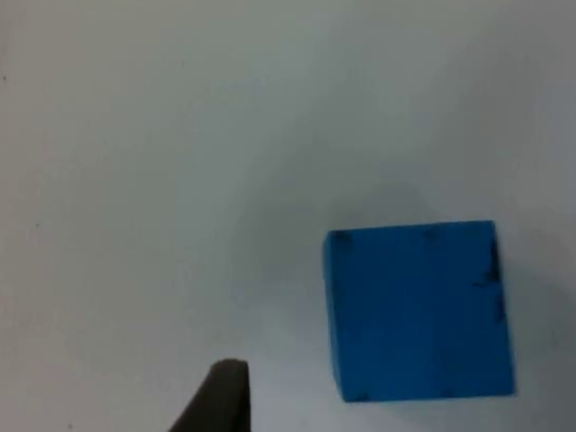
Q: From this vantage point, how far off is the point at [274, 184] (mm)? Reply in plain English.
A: Maybe 240 millimeters.
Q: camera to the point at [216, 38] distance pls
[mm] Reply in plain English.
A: That's 249 millimeters.
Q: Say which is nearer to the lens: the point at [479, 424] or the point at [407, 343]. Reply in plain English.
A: The point at [407, 343], by the look of it.
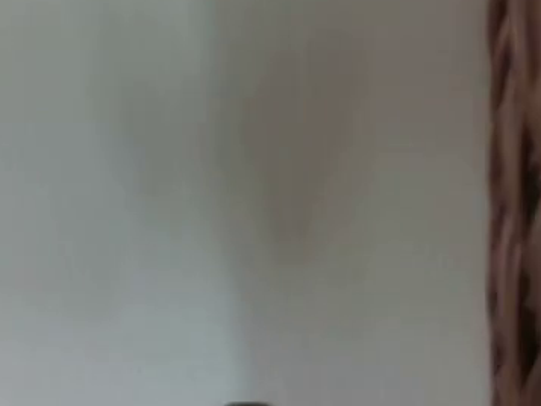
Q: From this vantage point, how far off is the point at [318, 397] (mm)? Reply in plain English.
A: Maybe 170 millimeters.
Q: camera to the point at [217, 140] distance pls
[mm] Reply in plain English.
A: That's 151 millimeters.
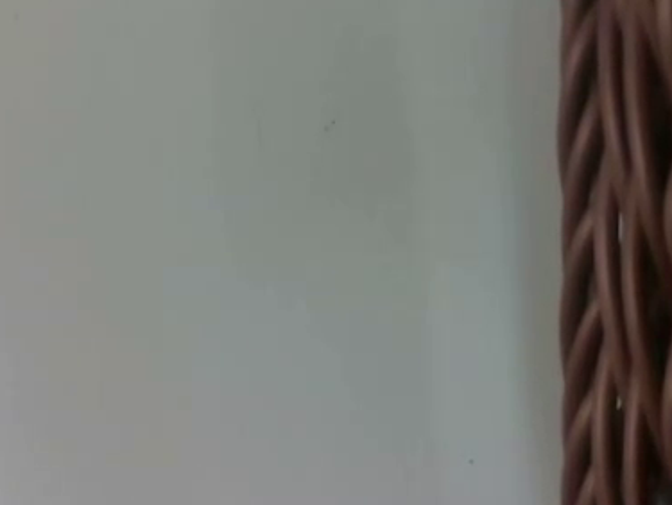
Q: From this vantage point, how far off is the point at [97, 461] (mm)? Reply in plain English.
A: Maybe 241 millimeters.
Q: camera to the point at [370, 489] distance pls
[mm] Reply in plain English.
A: That's 263 millimeters.
